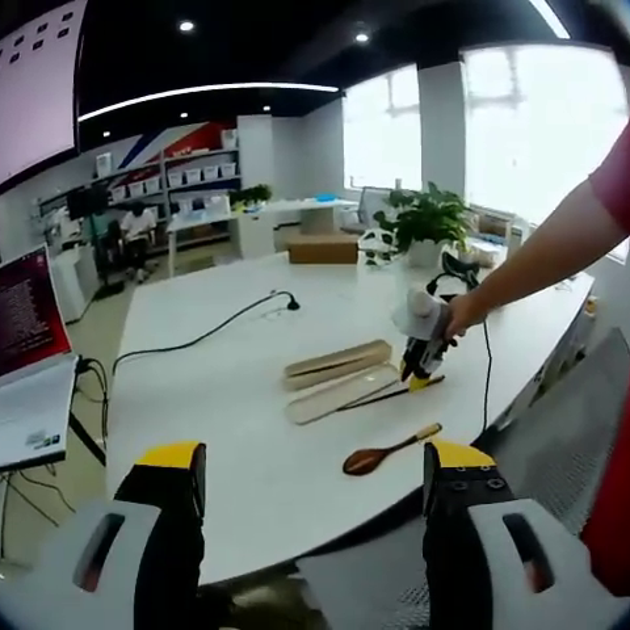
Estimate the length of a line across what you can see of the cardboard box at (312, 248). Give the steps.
True size ≈ 30.0 cm
Opposite edges: (288, 248), (357, 248)
Size in the image = 357 − 288 = 69 px
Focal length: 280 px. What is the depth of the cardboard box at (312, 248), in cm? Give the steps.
Distance = focal length × true size / size in the image = 280 × 30.0 / 69 = 121.7 cm
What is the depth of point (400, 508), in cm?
30.9
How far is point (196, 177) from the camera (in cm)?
481.2
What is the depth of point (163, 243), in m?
4.510
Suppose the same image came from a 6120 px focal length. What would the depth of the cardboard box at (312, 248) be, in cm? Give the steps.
Distance = focal length × true size / size in the image = 6120 × 30.0 / 69 = 2660.9 cm
